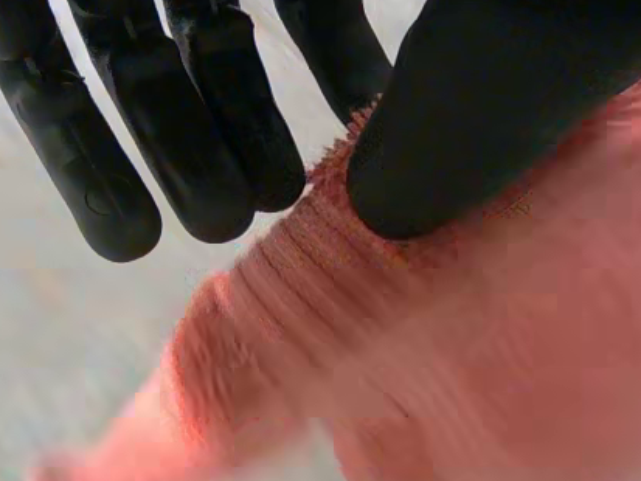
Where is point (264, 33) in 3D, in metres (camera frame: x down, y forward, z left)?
(-0.213, 0.625, 0.058)

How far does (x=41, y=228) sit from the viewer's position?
0.581 m

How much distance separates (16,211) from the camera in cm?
58.5

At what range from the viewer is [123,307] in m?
0.562

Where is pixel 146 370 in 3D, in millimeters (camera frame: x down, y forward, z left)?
(119, 550, 160)

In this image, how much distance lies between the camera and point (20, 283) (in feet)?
1.866

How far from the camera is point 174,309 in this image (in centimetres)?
56.3

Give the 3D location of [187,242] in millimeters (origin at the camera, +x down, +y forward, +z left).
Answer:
(2, 575, 127)

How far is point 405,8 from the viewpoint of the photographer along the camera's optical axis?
629mm

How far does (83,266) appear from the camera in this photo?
22.51 inches

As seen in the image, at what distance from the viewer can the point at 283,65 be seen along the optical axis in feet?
2.020

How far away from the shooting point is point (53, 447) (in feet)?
1.757
